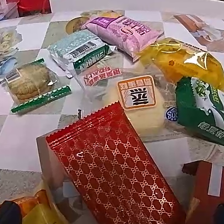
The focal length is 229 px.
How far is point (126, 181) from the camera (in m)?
0.151
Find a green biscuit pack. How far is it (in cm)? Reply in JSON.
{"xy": [214, 116], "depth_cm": 17.1}
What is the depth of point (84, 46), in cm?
25.9
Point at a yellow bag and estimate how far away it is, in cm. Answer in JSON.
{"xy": [188, 65], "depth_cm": 21.8}
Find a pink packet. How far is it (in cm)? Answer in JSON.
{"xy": [124, 31], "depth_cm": 26.8}
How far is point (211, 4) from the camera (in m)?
0.361
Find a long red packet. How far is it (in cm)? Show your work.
Position in the image: (114, 180)
Edge pixels: (91, 212), (159, 170)
Size in pixels = sqrt((159 - 91)^2 + (212 - 170)^2) = 80 px
Real size: about 5.4 cm
Distance = focal length * real size / size in pixels = 229 * 5.4 / 80 = 15.5 cm
